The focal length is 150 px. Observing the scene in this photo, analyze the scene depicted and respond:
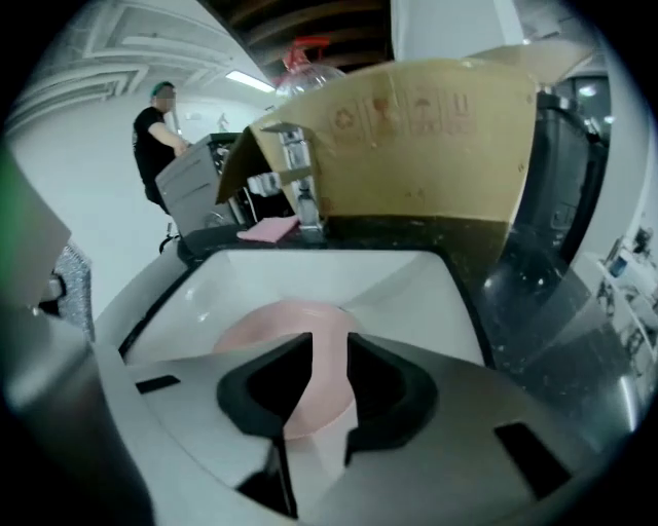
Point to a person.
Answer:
(156,144)

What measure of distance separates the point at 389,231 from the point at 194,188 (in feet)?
2.382

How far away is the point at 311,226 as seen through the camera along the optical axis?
0.947ft

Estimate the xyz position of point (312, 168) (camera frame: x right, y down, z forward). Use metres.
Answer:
(-0.030, -0.147, 0.231)

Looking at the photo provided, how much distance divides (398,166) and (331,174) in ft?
0.393

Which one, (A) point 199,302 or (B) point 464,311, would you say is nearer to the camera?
(B) point 464,311

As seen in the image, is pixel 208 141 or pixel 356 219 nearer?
pixel 356 219

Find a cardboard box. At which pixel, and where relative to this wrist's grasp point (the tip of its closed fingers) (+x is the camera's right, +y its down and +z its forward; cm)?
(411, 144), offset (13.6, -23.6, 9.0)

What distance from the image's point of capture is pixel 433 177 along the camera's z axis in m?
0.222

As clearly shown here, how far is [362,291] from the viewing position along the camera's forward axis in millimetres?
276

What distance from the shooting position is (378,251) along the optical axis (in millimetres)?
228

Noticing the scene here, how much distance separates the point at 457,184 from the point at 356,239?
214mm

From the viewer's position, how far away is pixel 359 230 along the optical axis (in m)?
0.266

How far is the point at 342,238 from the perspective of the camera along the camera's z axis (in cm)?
25.3

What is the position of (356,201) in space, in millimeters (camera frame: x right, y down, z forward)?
(51, -115, 297)

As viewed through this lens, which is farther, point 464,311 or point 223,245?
point 223,245

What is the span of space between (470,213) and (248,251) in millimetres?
460

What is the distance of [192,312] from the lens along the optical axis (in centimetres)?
23.0

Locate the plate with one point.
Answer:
(269, 330)

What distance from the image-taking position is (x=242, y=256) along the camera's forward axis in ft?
1.007
